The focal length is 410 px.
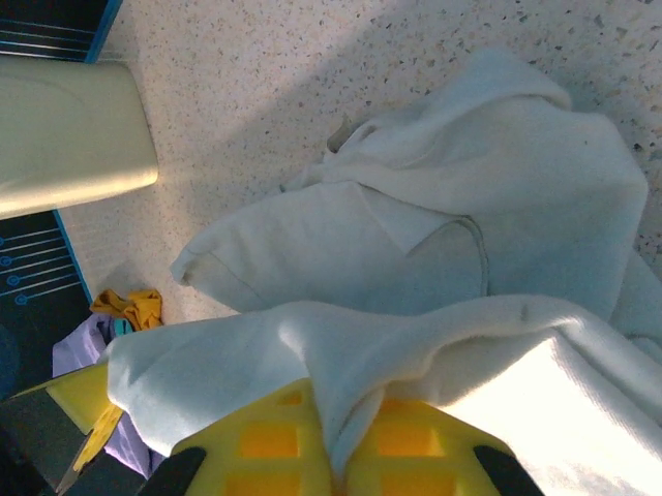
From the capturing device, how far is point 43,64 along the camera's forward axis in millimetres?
342

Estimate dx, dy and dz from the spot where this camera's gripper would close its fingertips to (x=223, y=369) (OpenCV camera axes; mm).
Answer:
(-42, 9, 58)

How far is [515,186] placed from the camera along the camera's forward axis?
17.0 cm

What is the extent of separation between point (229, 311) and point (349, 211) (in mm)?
202

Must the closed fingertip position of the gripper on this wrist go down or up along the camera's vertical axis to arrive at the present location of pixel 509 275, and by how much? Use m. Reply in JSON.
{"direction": "up", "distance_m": 0.024}

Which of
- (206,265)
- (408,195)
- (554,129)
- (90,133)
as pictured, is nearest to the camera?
(554,129)

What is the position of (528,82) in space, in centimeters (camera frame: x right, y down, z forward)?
(7.6, -6.6, 15.5)

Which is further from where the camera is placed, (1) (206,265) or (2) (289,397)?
(1) (206,265)

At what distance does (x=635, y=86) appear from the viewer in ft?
0.47

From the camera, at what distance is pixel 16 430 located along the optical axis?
213 millimetres

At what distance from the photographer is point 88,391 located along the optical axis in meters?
0.23

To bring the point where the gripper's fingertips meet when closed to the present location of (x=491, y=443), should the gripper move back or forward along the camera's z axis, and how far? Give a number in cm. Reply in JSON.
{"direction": "back", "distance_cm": 3.0}

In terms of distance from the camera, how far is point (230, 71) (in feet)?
0.96

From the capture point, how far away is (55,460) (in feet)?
0.70

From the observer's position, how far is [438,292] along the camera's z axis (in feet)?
0.68

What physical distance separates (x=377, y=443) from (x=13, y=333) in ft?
2.75

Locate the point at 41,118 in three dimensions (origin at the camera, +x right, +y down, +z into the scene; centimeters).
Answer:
(-24.0, -11.1, 33.0)

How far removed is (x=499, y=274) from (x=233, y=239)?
0.19 metres

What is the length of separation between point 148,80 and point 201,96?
0.09 metres

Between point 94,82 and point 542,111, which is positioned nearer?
point 542,111

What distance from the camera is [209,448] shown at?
63 mm

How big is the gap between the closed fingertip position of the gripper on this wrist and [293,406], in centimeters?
1.9

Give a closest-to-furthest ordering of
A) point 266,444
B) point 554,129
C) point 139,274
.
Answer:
point 266,444
point 554,129
point 139,274

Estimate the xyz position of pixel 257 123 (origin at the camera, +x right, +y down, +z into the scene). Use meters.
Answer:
(-0.054, -0.092, 0.288)

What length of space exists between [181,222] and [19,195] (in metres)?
0.13

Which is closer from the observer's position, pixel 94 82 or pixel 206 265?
pixel 206 265

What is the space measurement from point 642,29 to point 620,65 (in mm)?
12
